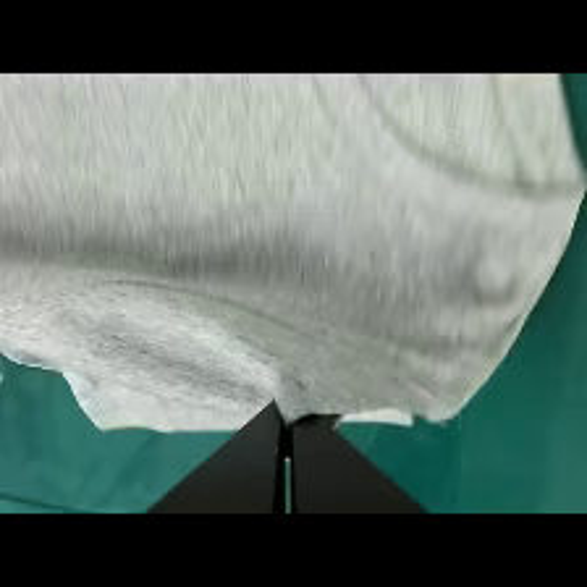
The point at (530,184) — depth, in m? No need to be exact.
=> 0.24 m
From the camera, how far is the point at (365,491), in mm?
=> 110 mm
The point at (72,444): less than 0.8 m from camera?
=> Yes
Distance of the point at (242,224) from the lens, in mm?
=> 262 mm
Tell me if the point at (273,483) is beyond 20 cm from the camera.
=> No
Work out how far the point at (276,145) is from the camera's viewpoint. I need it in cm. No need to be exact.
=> 25 cm
